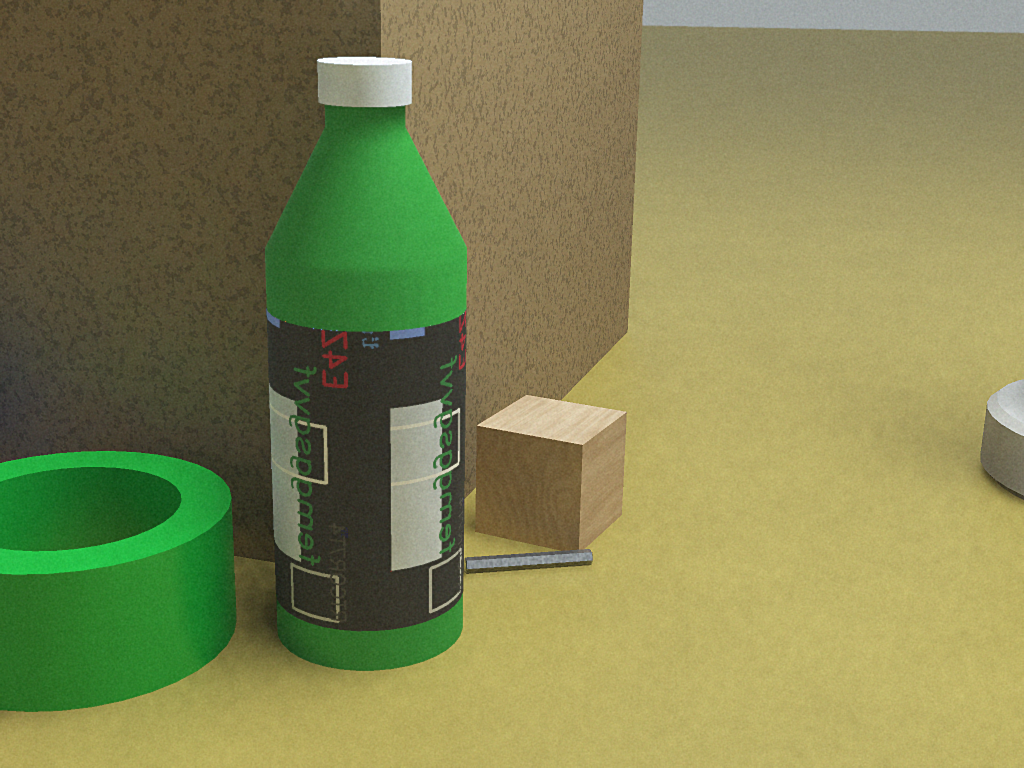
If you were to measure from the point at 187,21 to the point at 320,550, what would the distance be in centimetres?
19.7

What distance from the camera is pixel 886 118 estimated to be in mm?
2168

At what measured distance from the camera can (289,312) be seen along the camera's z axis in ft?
1.440

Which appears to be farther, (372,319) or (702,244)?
(702,244)

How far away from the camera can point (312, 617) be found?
1.531ft

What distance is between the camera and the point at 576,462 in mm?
552

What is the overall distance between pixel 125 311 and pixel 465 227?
0.468 ft

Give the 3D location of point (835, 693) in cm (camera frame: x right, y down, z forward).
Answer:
(10.8, 10.4, 46.0)

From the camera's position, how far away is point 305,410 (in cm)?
44.5

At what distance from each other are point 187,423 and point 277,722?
0.152 m

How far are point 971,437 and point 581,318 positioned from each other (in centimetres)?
22.0

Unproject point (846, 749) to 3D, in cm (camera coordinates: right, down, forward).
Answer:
(10.4, 11.4, 42.7)

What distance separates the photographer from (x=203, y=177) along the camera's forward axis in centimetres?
51.1

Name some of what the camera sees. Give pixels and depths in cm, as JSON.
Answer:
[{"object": "bottle", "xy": [367, 387], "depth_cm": 43.8}, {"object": "block", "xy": [550, 472], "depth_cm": 55.8}]

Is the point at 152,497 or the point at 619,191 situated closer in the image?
the point at 152,497

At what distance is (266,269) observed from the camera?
0.450 m

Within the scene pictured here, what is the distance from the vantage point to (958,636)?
501mm

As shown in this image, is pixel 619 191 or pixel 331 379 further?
pixel 619 191
